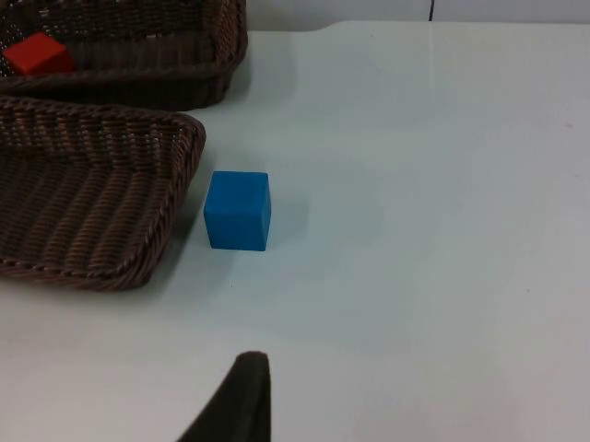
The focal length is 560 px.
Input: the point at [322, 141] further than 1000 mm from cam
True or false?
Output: false
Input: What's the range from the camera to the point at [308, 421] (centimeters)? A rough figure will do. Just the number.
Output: 40
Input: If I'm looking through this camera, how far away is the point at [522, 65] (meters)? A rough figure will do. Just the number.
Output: 0.65
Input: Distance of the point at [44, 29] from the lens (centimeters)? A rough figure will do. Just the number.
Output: 69
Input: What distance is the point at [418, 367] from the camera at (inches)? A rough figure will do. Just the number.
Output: 16
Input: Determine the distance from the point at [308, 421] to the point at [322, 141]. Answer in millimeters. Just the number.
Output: 297
